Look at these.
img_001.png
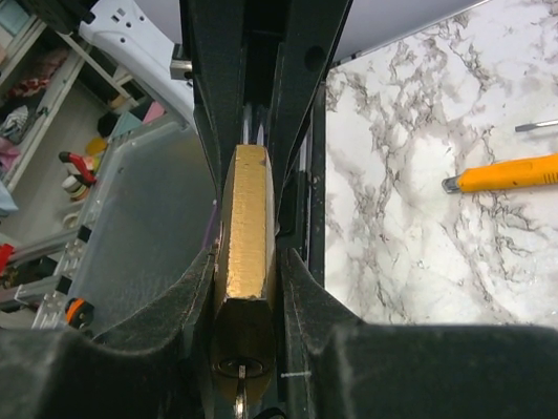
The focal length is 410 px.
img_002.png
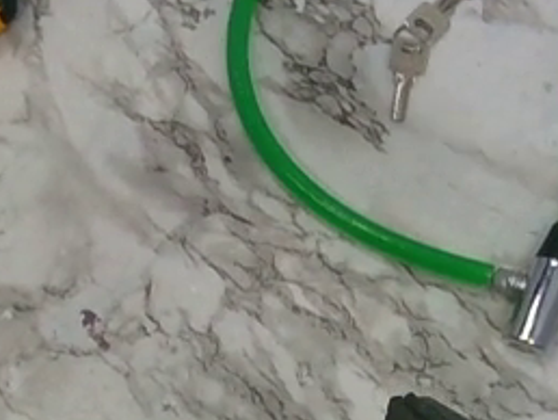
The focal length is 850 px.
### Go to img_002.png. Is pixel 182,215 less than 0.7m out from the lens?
Yes.

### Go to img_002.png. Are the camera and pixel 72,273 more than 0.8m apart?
No.

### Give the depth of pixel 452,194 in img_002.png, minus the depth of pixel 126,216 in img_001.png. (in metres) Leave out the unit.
-0.398

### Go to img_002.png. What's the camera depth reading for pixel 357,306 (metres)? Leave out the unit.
0.413

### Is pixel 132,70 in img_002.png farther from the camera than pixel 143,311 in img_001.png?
Yes.

